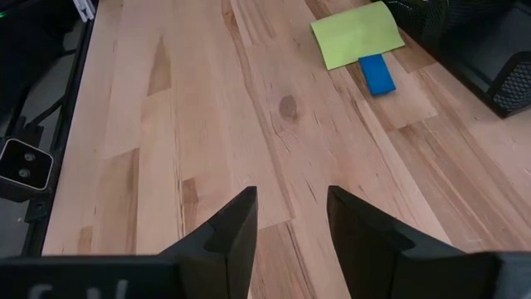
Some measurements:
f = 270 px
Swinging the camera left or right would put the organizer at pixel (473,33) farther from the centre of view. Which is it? left
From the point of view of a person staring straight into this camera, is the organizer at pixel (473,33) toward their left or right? left
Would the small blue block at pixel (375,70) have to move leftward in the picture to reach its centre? yes
